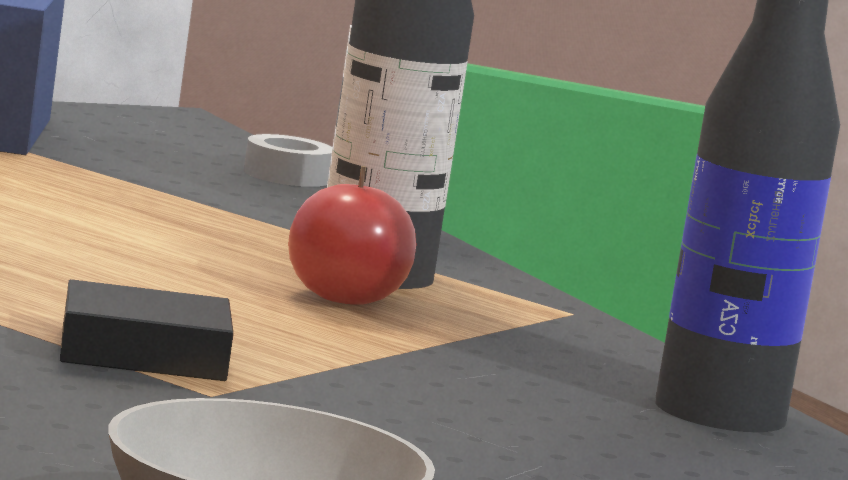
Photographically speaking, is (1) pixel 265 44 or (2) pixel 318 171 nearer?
(2) pixel 318 171

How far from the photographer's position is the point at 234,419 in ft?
3.575

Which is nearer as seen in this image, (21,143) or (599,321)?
(599,321)

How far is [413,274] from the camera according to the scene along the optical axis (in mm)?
1480

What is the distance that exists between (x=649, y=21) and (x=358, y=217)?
3.725m

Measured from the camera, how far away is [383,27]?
145.0 centimetres

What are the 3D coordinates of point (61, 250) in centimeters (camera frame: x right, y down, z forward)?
(-17.8, 0.5, 145.0)

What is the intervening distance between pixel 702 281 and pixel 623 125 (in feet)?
4.770

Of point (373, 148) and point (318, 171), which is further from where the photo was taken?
point (318, 171)

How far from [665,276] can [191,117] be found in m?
0.993

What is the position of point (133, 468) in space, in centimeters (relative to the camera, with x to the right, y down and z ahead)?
(-9.9, 7.8, 100.6)

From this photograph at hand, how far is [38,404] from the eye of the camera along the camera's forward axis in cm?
118.7

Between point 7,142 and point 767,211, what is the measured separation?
21.11 inches

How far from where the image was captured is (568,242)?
277.9cm

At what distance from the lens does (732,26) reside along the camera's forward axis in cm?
518.9

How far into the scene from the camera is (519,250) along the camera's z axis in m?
2.789

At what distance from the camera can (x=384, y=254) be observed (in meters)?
1.403
